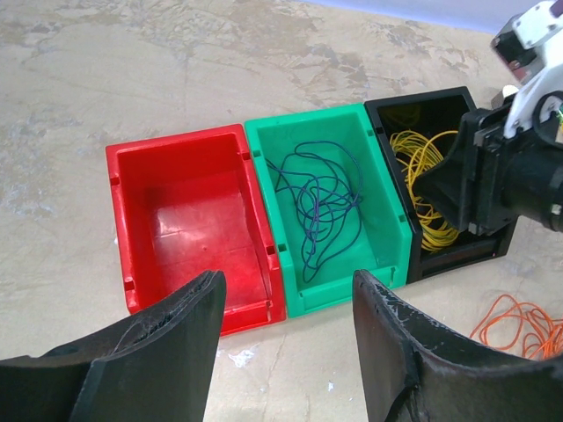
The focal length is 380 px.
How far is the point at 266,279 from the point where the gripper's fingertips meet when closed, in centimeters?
20.5

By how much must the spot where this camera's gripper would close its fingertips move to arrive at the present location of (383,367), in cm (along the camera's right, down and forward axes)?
(2.2, 1.2, -5.9)

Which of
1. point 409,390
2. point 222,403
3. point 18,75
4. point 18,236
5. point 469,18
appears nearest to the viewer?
point 409,390

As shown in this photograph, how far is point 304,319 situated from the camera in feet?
1.23

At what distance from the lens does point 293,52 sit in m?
0.48

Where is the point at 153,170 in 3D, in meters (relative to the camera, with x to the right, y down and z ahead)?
(-0.118, -0.037, 0.360)

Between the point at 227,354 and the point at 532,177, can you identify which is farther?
the point at 227,354

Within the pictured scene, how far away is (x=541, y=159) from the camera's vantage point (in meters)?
0.24

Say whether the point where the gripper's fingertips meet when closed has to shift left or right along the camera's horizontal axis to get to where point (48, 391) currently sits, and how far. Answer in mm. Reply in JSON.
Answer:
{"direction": "left", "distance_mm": 32}

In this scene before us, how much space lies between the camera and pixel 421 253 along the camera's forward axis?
0.38m

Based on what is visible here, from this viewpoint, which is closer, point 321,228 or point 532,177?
point 532,177

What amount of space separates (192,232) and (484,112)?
28.6cm

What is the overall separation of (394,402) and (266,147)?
0.32 metres

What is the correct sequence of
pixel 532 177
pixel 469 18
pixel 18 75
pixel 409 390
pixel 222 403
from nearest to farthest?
pixel 409 390, pixel 532 177, pixel 222 403, pixel 18 75, pixel 469 18

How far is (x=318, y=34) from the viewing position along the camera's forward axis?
495 mm

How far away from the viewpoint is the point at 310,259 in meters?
0.39

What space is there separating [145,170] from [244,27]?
9.82 inches

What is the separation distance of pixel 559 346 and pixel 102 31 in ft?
2.08

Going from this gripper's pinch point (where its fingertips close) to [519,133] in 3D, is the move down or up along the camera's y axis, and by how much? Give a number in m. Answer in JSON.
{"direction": "up", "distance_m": 0.080}

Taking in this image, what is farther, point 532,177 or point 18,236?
point 18,236

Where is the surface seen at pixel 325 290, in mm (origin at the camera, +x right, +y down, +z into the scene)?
(41, 72, 341)

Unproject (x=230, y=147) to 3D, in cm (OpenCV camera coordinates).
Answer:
(-4.8, -6.1, 36.8)

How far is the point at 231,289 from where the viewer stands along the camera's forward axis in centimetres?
37.8

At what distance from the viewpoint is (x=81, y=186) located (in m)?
0.40

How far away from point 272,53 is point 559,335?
469 millimetres

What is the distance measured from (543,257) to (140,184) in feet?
1.48

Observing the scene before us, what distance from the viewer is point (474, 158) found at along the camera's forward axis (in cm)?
26.6
